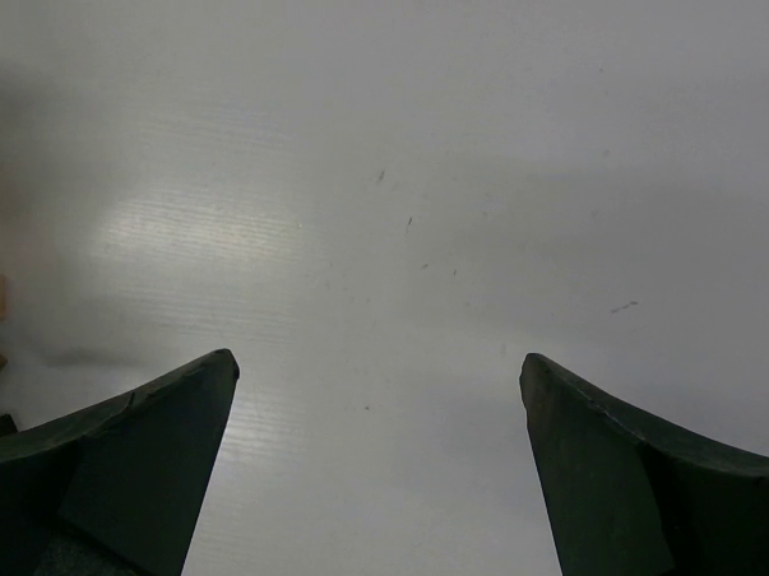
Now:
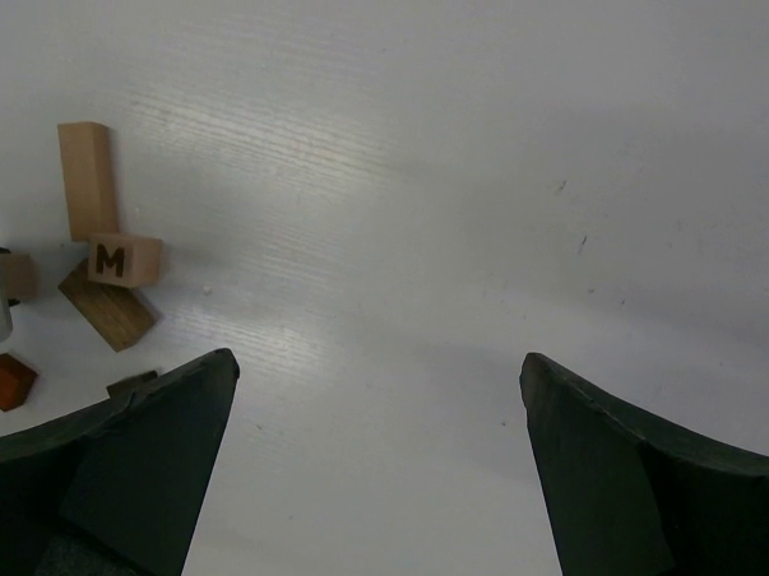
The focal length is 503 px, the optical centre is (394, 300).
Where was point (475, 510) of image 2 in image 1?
[355, 502]
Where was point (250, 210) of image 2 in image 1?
[94, 238]
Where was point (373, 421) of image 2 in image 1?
[240, 427]
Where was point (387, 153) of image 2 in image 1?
[218, 167]
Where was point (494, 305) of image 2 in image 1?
[338, 292]
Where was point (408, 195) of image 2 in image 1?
[243, 203]
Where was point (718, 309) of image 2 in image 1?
[539, 264]
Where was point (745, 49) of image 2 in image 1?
[509, 43]
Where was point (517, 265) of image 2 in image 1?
[353, 252]
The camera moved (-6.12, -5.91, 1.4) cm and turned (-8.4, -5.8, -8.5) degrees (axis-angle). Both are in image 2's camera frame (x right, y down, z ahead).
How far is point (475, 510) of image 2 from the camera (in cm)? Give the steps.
Same point in image 1: (355, 502)
Lens distortion: small
Corrected for the turn = (355, 502) rotated by (8.4, 5.8, 8.5) degrees = (384, 416)
Disparity in y = 416 - 510 = -94 px
Pixels from centre = 416 - 300 = 116 px
Depth = (focal length * move down - pixels from centre * move ahead) / disparity = (503 * (-5.91) - 116 * 1.4) / (-94) = (-2972.73 - 162.4) / (-94) = -3135.13 / (-94) = 33.4 cm
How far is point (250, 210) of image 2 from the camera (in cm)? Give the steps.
Same point in image 1: (94, 238)
Lens distortion: small
Corrected for the turn = (94, 238) rotated by (8.4, 5.8, 8.5) degrees = (168, 127)
Disparity in y = 127 - 210 = -83 px
Pixels from centre = 127 - 300 = -173 px
Depth = (focal length * move down - pixels from centre * move ahead) / disparity = (503 * (-5.91) - (-173) * 1.4) / (-83) = (-2972.73 - (-242.2)) / (-83) = -2730.53 / (-83) = 32.9 cm
